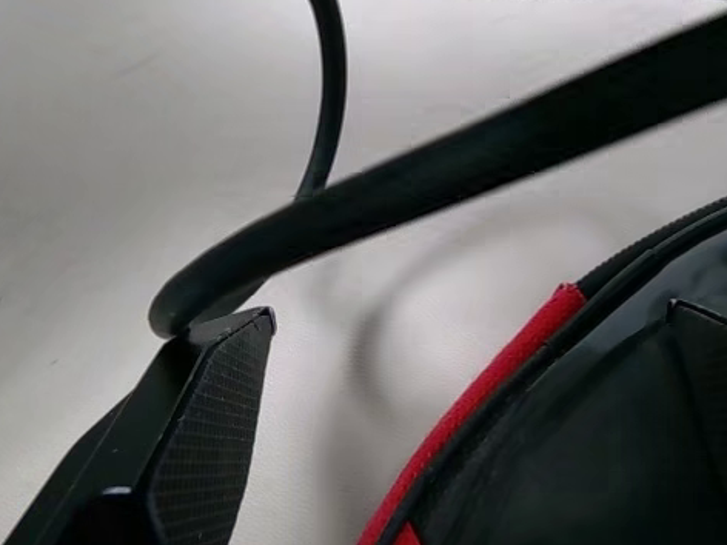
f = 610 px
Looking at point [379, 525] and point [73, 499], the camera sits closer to point [73, 499].
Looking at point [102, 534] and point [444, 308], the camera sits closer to point [102, 534].
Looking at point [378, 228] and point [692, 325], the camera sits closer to point [378, 228].
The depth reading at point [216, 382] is 8 centimeters.
